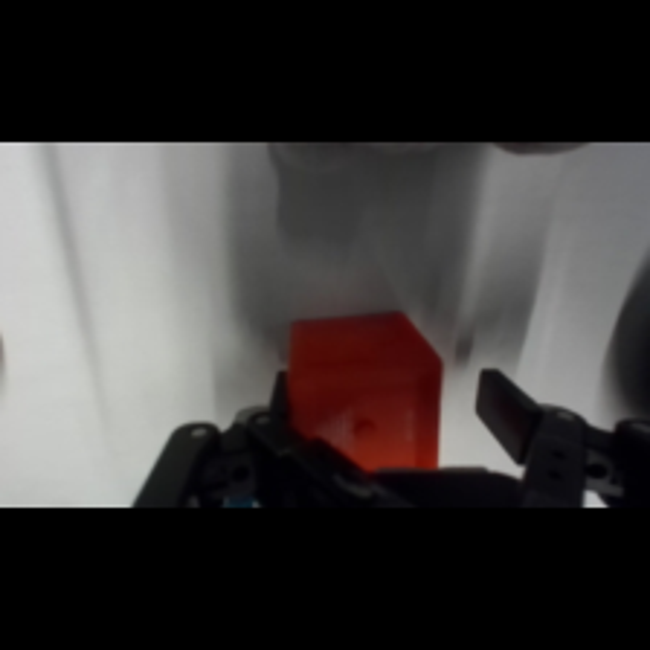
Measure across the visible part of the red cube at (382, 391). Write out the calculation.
Actual span ≈ 5.2 cm
Opposite edges: (288, 391), (439, 391)
Span in the image = 439 − 288 = 151 px
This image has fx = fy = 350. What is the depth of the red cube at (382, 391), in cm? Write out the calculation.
Depth = focal length × actual span / span in the image = 350 × 5.2 / 151 = 12.1 cm
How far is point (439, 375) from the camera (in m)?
0.120
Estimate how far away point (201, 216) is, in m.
0.147
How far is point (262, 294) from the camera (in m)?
0.160
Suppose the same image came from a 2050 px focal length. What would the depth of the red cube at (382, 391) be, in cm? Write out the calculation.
Depth = focal length × actual span / span in the image = 2050 × 5.2 / 151 = 70.6 cm
